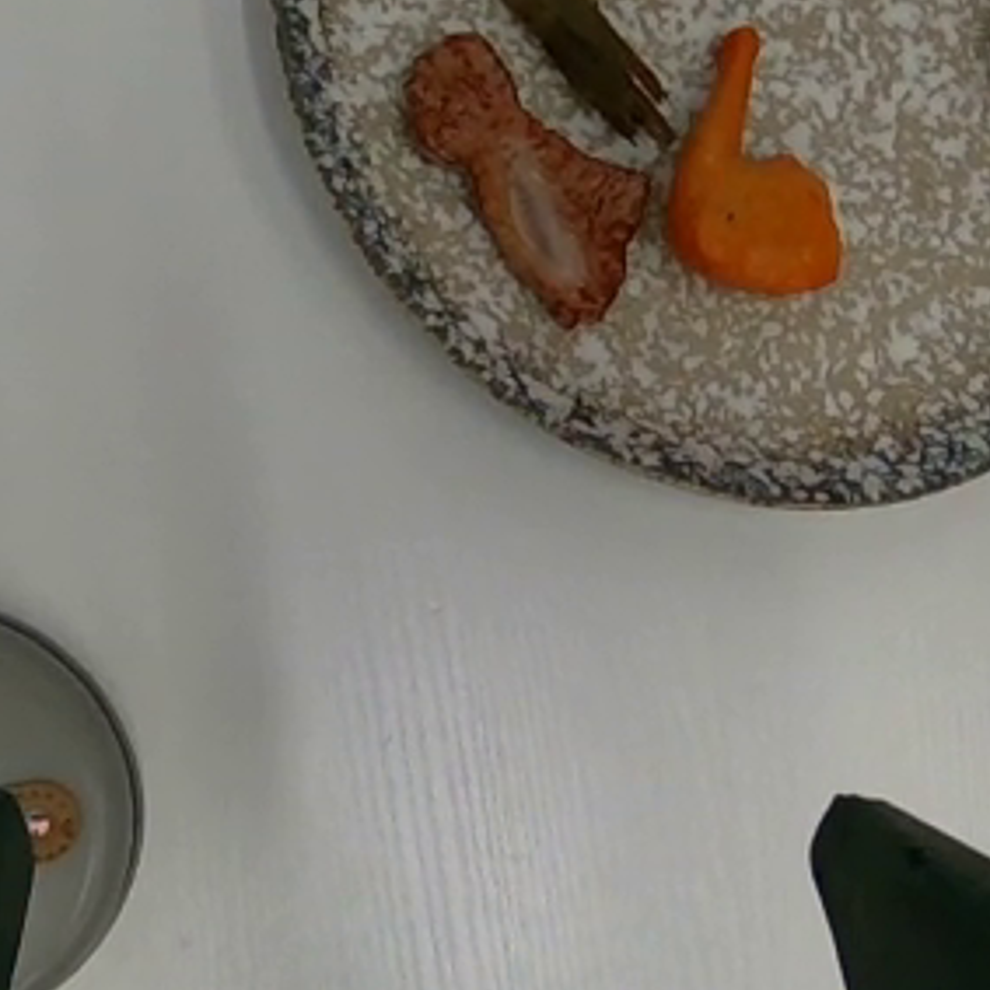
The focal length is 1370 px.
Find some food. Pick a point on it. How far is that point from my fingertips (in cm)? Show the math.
Where the fingertips would meet: pixel (432, 833), depth ~ 14.9 cm
Food: pixel (564, 215), depth ~ 35.0 cm
Ahead = object depth - fingertip depth = 35.0 - 14.9 = 20.1 cm
Right of the fingertips ~ 3.2 cm
Down from the fingertips ~ -13.3 cm
Distance = sqrt(ahead**2 + right**2 + down**2) = sqrt(20.1**2 + 3.2**2 + (-13.3)**2) = 24.3 cm
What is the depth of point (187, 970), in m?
0.350
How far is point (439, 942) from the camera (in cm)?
36.3
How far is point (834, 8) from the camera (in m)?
0.373
